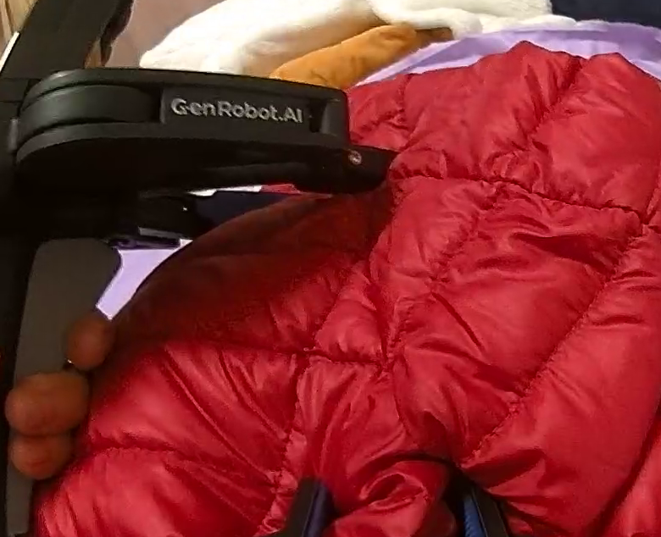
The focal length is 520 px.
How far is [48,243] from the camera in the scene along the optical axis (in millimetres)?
129

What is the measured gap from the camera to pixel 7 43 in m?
1.58

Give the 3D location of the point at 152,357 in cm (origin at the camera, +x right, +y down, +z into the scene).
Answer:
(-4.8, 2.2, 13.3)

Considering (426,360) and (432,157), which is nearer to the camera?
(426,360)

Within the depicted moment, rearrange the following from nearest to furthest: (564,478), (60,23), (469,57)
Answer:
1. (564,478)
2. (60,23)
3. (469,57)

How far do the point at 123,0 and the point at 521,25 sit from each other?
1.496 ft

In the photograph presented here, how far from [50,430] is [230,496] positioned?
5.4 cm

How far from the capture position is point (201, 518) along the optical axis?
0.11m

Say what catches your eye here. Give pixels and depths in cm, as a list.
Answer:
- jacket [482,291]: 10.5 cm

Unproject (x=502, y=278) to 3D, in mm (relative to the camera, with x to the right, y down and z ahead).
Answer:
(36, 1, 106)

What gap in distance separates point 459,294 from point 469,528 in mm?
48

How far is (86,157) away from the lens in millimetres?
107

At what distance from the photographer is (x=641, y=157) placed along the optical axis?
11.2 cm

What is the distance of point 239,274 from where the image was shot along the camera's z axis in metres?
0.14

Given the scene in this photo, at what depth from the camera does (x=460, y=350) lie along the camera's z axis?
0.327ft

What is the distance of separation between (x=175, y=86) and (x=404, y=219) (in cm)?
6.5

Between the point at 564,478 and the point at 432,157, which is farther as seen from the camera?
the point at 432,157

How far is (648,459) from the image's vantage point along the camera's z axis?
0.10 m
